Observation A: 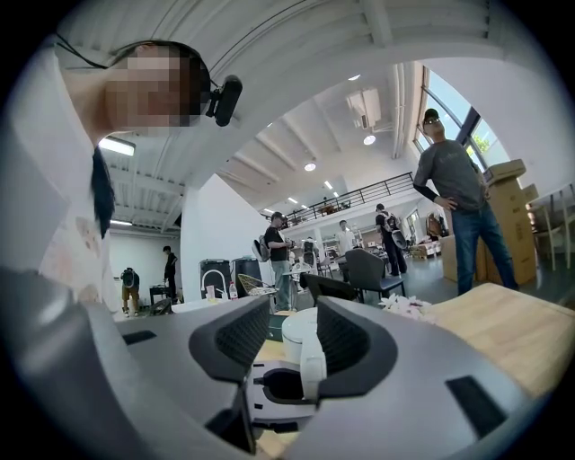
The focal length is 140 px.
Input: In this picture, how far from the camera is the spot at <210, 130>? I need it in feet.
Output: about 4.6 ft
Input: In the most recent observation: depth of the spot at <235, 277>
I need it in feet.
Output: about 9.6 ft
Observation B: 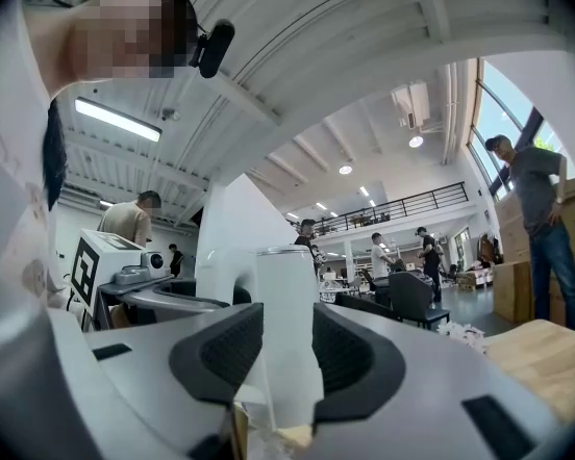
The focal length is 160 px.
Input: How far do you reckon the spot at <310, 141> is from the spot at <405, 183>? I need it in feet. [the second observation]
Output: about 13.6 ft
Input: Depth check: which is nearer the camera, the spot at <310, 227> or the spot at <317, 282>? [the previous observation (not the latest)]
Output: the spot at <317, 282>
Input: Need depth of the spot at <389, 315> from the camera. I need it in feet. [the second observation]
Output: about 3.2 ft
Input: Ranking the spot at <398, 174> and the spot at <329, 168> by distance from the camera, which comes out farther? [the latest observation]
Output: the spot at <329, 168>
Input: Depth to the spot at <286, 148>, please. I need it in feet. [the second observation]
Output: about 19.5 ft
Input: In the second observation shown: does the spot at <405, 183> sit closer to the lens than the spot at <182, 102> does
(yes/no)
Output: no
